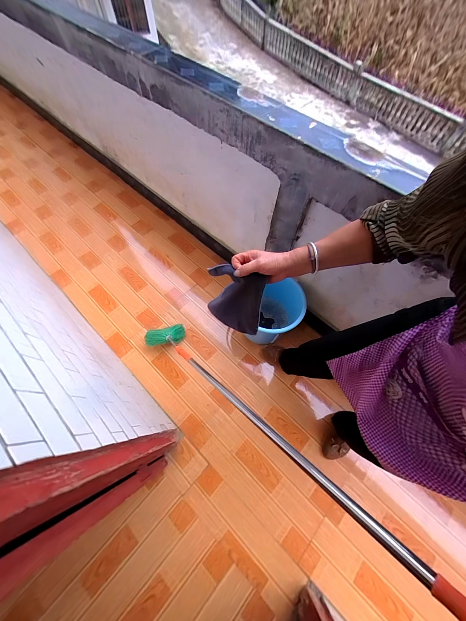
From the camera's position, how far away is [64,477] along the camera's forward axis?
1.063 ft

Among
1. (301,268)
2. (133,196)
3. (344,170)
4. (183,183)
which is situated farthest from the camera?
(133,196)

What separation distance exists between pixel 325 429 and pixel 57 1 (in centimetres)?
193.4

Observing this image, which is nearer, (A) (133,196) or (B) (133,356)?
(B) (133,356)

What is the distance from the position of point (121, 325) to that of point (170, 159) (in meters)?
0.960

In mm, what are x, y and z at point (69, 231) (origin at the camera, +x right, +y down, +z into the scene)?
(-1223, -593, 1686)

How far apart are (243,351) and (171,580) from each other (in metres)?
0.932

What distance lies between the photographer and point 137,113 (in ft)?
3.995

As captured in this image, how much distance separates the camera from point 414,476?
523 mm

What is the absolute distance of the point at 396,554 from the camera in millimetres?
307

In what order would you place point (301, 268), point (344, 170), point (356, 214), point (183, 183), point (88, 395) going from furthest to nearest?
point (183, 183) > point (356, 214) > point (344, 170) > point (88, 395) > point (301, 268)

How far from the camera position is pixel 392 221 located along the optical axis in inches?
14.08

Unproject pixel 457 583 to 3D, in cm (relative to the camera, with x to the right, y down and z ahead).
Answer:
(84.6, 102.7, 85.0)

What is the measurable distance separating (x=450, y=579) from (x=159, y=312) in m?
1.681

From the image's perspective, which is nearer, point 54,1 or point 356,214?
point 356,214

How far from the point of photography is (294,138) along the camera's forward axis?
25.82 inches

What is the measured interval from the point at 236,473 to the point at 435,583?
0.856 meters

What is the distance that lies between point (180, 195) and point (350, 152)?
3.433 feet

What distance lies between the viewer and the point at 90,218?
1.739 meters

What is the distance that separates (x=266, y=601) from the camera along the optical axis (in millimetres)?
824

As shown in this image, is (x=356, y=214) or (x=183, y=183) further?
(x=183, y=183)

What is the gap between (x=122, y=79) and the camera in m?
1.057

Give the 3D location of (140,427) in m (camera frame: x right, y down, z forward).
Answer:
(-0.275, 0.347, 0.667)
